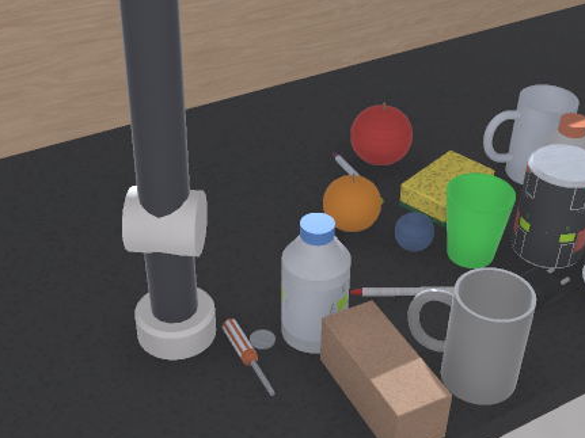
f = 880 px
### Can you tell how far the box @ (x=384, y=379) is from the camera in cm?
71.2

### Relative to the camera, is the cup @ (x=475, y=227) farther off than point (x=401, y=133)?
No.

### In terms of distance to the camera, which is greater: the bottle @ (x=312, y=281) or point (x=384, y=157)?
point (x=384, y=157)

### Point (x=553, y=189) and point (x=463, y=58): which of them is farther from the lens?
point (x=463, y=58)

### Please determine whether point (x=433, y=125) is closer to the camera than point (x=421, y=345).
No.

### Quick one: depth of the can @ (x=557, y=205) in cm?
85.5

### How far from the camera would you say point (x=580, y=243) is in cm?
89.0

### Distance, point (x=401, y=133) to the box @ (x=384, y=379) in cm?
38.2

